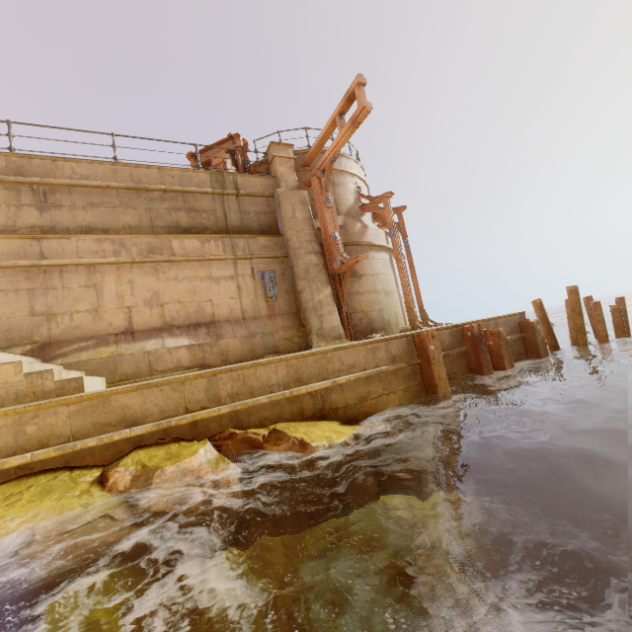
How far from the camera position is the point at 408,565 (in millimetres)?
2576

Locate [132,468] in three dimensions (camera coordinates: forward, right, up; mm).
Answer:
(4582, -2656, -2212)

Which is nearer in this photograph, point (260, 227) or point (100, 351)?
point (100, 351)

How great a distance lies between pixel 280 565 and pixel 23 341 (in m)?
7.36

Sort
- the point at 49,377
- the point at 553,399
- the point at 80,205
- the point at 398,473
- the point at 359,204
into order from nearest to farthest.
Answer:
the point at 49,377 → the point at 398,473 → the point at 80,205 → the point at 553,399 → the point at 359,204

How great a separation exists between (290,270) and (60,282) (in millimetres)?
5713

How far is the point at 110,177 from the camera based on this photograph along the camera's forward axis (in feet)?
27.3

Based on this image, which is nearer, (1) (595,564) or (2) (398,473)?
(1) (595,564)

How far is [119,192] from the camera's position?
8.35 meters

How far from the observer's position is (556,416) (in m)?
7.10

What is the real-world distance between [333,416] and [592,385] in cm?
794

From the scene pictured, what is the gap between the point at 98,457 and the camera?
477cm

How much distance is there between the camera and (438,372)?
24.4 feet

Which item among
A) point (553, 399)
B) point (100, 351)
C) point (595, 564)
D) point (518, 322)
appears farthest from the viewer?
point (518, 322)

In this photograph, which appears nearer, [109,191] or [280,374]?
[280,374]

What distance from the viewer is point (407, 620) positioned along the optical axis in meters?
2.18

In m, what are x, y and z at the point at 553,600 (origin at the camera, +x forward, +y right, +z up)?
(2.35, 1.76, -2.12)

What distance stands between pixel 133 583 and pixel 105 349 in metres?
5.13

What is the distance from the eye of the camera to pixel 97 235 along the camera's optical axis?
7.75 m

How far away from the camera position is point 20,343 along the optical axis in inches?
267

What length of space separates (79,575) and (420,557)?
3921 millimetres

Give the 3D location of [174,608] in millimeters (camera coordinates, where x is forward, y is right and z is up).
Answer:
(2518, -1129, -2333)

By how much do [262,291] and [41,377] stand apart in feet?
18.0
